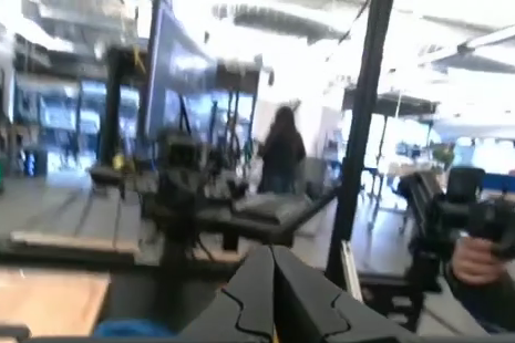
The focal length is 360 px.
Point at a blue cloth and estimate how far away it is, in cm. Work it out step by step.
Pixel: (129, 328)
Edges: (96, 328), (165, 328)
Span in pixels = 165 - 96 = 69 px
Physical span: about 8.8 cm
Distance = focal length * physical span / span in pixels = 360 * 8.8 / 69 = 45.9 cm
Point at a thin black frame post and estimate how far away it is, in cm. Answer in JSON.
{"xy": [352, 170], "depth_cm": 76.0}
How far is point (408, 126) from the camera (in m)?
4.66
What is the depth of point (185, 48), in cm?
137.9
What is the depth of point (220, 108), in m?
4.37
